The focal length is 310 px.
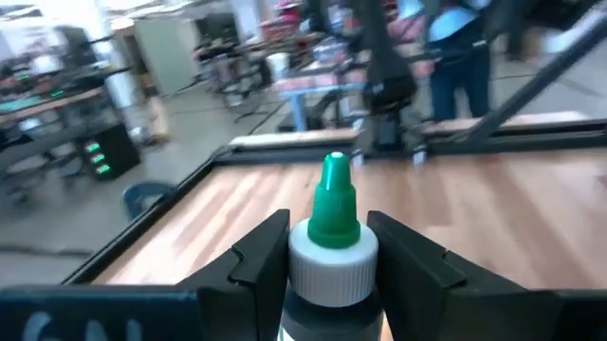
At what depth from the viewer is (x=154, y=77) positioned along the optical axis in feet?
15.331

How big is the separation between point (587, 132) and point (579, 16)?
40.3 centimetres

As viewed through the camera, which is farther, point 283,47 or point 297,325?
point 283,47

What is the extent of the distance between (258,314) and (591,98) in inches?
141.11

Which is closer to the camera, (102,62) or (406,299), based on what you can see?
(406,299)

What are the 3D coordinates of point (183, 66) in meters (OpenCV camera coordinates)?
(-1.946, -1.699, 4.881)

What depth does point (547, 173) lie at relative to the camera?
451 millimetres

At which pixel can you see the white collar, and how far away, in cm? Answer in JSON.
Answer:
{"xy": [334, 267], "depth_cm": 7.9}

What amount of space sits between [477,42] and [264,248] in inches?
64.35

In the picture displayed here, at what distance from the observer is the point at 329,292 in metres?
0.081

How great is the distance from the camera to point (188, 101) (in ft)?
16.915

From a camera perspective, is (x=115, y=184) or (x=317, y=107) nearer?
(x=317, y=107)

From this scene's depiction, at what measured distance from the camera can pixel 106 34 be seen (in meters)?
4.241

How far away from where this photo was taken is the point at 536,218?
367mm

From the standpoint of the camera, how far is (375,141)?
1.883 ft

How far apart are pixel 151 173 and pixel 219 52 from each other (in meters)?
2.667

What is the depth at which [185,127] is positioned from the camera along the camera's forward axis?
4405mm

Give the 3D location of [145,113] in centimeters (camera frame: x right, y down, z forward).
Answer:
(-244.5, -91.7, 467.3)
